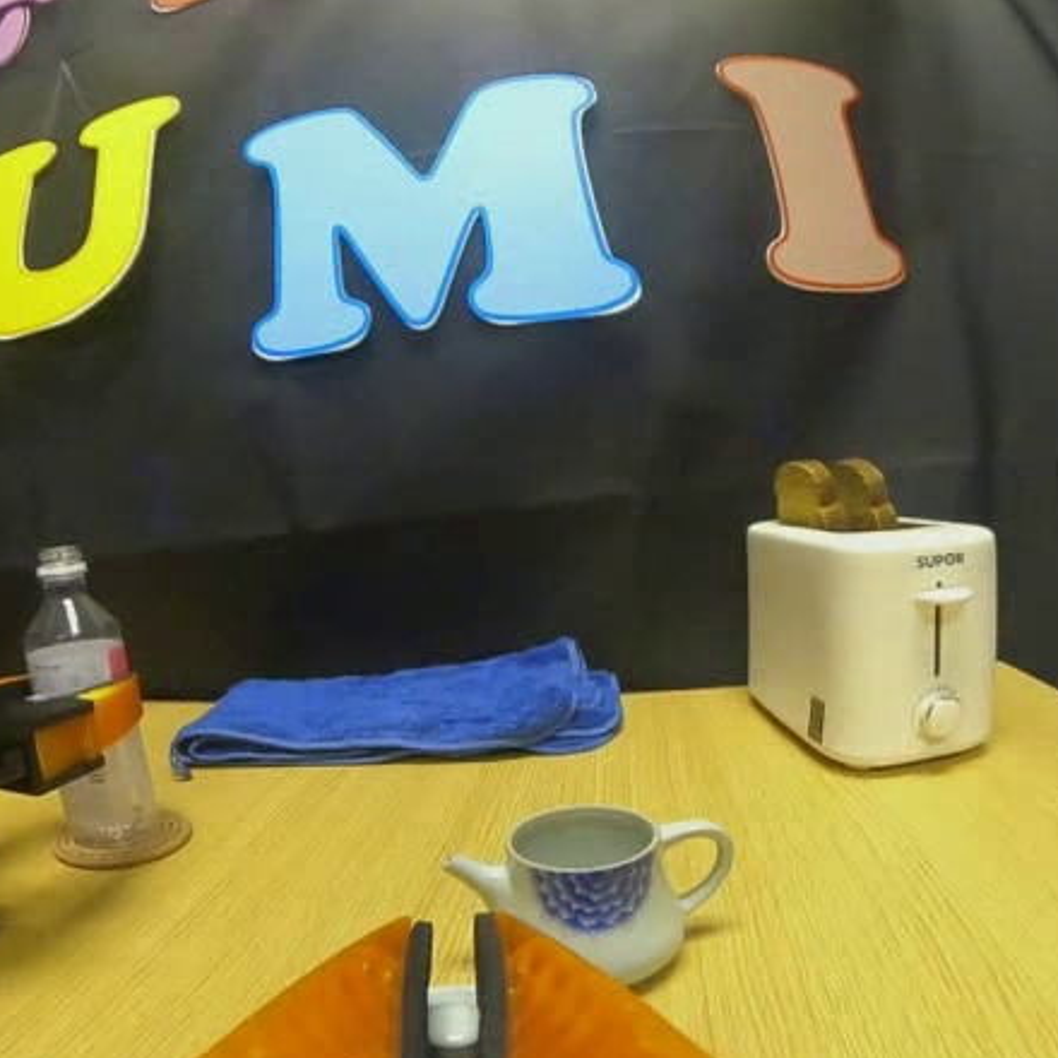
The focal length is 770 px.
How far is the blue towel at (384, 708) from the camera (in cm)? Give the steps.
Real span ≈ 32.0 cm
Endpoints: (190, 723), (619, 692)
Apparent span = √((619 - 190)² + (723 - 692)²) = 430 px
Distance from the camera = focal length · real span / apparent span = 770 · 32.0 / 430 = 57.3 cm
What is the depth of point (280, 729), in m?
0.53
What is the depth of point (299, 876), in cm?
35.2
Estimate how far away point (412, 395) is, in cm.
61.0
